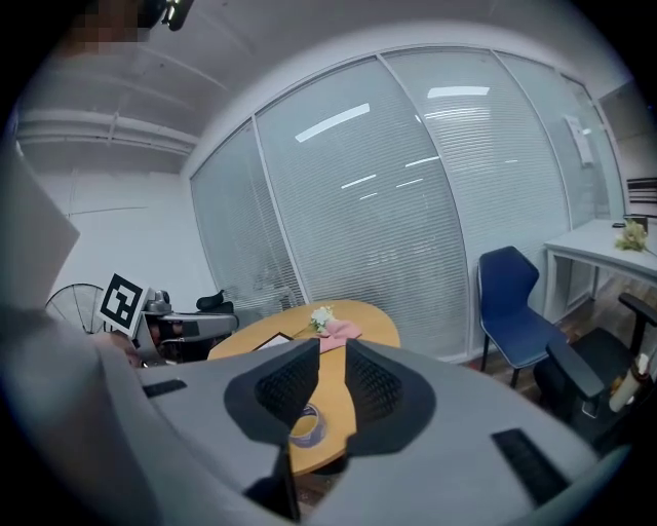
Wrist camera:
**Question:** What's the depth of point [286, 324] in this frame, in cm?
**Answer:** Maybe 83.6 centimeters.

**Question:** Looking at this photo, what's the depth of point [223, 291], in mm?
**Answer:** Around 1356 millimeters.

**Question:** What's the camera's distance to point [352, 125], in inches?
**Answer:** It's roughly 30.4 inches from the lens.

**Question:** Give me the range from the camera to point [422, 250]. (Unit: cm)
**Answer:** Maybe 80.9 centimeters.

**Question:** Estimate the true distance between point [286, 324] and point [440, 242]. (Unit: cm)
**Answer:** Approximately 99.3 centimeters.

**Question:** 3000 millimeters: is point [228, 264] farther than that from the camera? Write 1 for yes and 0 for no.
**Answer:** 0

